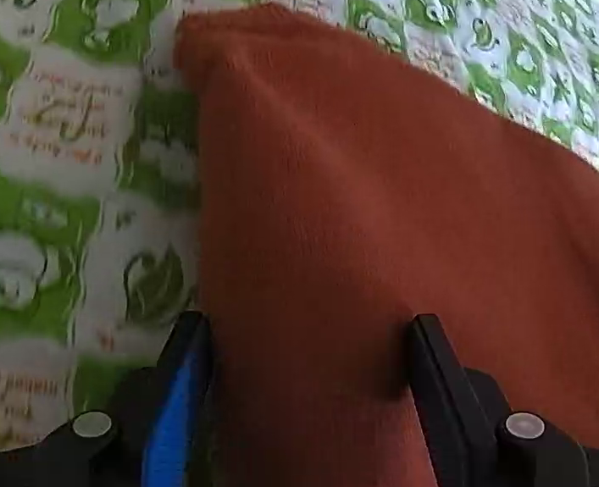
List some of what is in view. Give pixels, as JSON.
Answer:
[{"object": "rust-orange knit garment", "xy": [405, 232]}]

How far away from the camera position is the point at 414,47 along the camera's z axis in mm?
259

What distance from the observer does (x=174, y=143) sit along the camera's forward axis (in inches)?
6.53

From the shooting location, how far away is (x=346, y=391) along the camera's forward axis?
0.114m

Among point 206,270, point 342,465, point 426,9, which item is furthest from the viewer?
point 426,9

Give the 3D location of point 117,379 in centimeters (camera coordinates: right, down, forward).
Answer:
(-4.8, 3.7, 13.1)

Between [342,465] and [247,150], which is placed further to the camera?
[247,150]

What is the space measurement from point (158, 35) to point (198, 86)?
0.113 ft

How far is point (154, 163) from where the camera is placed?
6.29 inches

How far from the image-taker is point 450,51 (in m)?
0.272

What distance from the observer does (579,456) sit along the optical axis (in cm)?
6.9

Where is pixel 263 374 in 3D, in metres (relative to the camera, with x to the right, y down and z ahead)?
(-0.008, 0.030, 0.119)

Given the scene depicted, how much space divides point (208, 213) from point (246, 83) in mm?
40

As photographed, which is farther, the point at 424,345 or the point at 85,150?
the point at 85,150

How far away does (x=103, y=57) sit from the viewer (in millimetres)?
162

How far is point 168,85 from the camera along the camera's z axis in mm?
172

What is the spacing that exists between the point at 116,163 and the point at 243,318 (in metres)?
0.066

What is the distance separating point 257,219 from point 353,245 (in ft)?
0.081
